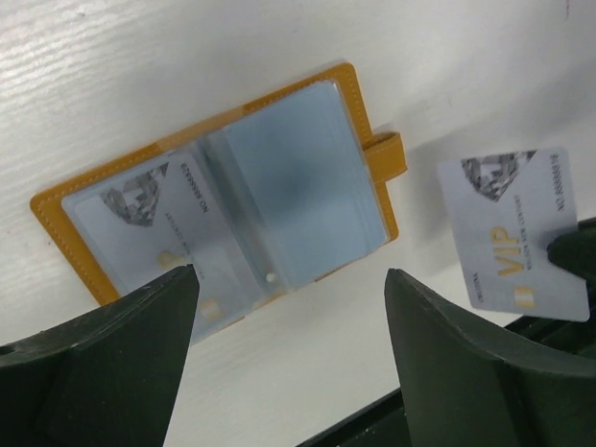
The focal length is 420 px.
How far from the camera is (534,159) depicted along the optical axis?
0.542 feet

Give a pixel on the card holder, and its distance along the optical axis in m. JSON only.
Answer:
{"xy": [220, 191], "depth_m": 0.195}

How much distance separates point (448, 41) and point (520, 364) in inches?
8.14

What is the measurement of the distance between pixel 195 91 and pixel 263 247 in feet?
0.26

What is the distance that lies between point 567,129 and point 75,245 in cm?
30.3

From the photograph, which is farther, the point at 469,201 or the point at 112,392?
the point at 469,201

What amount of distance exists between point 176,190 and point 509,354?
0.500 feet

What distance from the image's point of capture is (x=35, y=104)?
0.17m

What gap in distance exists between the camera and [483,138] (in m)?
0.25

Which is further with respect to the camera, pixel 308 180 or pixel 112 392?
pixel 308 180

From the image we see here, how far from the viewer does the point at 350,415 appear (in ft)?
0.95

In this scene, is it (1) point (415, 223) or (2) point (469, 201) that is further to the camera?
(1) point (415, 223)

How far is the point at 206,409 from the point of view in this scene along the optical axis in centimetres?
24.4

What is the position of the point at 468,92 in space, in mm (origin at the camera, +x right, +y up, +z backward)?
(99, 76, -239)

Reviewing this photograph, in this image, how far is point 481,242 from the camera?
0.19 metres

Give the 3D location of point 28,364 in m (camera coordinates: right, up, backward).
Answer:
(-0.041, -0.021, -0.062)

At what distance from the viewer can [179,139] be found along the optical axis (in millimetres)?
189

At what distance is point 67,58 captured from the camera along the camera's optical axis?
168 millimetres
